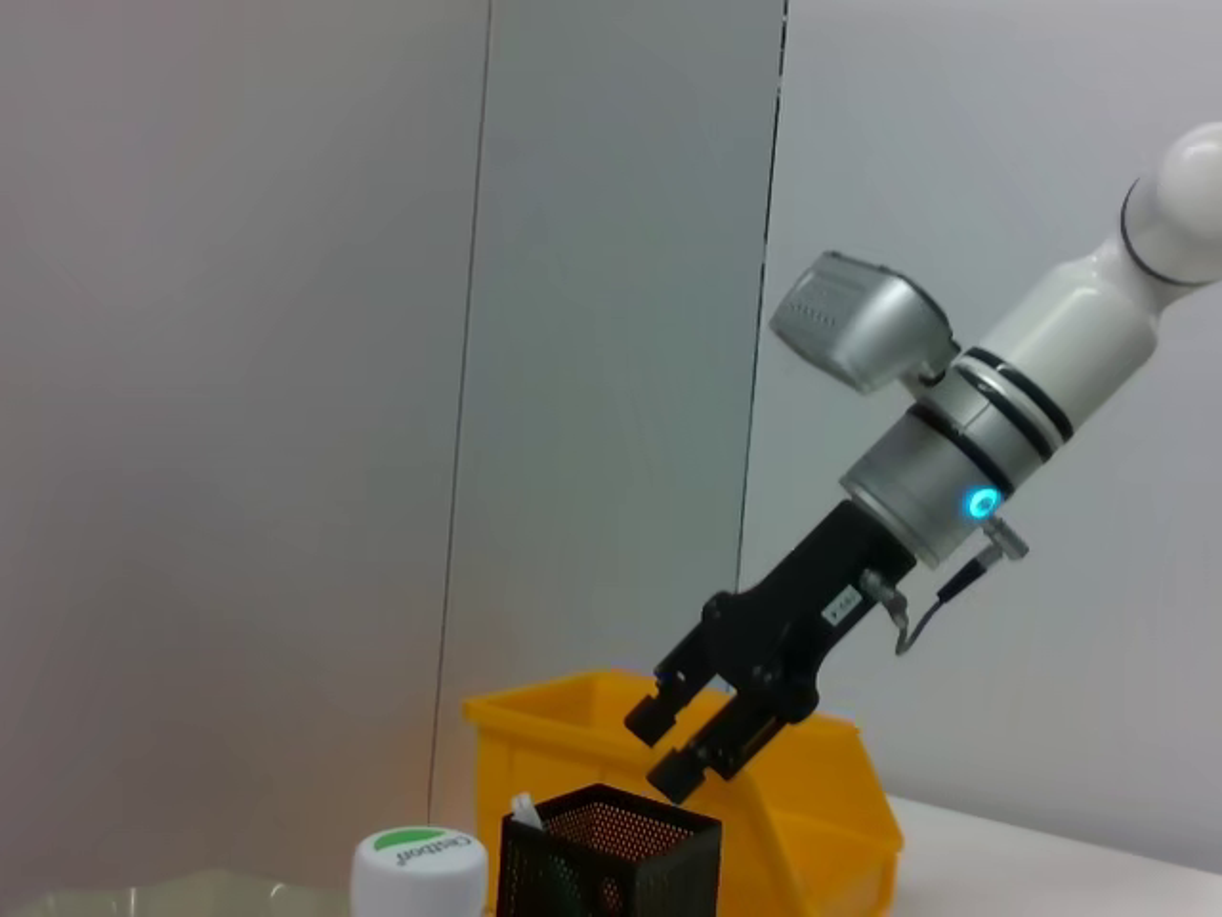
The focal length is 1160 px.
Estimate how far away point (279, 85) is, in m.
0.584
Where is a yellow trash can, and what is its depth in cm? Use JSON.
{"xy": [812, 845], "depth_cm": 68.4}
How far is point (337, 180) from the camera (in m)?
0.619
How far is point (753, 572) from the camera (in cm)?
106.0
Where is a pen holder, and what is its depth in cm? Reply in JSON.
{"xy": [587, 860], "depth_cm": 48.5}
